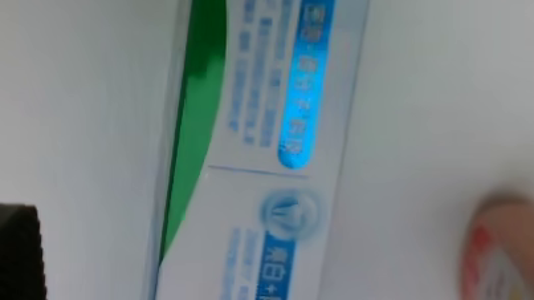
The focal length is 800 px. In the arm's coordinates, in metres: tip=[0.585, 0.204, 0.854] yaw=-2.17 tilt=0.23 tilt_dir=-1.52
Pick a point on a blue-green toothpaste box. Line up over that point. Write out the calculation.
Blue-green toothpaste box: pixel (284, 55)
Spot straight below the gripper: (226, 61)
Gap right in the picture ~ 0.015 m
Gap up in the picture ~ 0.001 m
Picture right, in the arm's axes = (cos(yaw), sin(yaw)) = (cos(-2.17), sin(-2.17)) = (-0.564, -0.826)
Picture up, in the arm's axes = (-sin(yaw), cos(yaw)) = (0.826, -0.564)
Move = gap right * picture right + gap up * picture up = 0.015 * (-0.564, -0.826) + 0.001 * (0.826, -0.564) = (-0.008, -0.013) m
Goal = tip + move = (0.585, 0.204) + (-0.008, -0.013) = (0.577, 0.191) m
Distance to move = sqrt((-0.008)**2 + (-0.013)**2) = 0.015 m
Lined up to begin with (within 0.02 m)? 0.015 < 0.02, so yes
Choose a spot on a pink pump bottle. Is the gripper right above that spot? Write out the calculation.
Pink pump bottle: pixel (502, 268)
Spot straight below the gripper: (226, 61)
Gap right in the picture ~ 0.085 m
Gap up in the picture ~ -0.074 m
Picture right, in the arm's axes = (cos(yaw), sin(yaw)) = (cos(-2.17), sin(-2.17)) = (-0.564, -0.826)
Picture up, in the arm's axes = (-sin(yaw), cos(yaw)) = (0.826, -0.564)
Move = gap right * picture right + gap up * picture up = 0.085 * (-0.564, -0.826) + (-0.074) * (0.826, -0.564) = (-0.109, -0.028) m
Goal = tip + move = (0.585, 0.204) + (-0.109, -0.028) = (0.476, 0.176) m
Distance to move = sqrt((-0.109)**2 + (-0.028)**2) = 0.113 m
Lined up (within 0.02 m)? 0.113 >= 0.02, so no
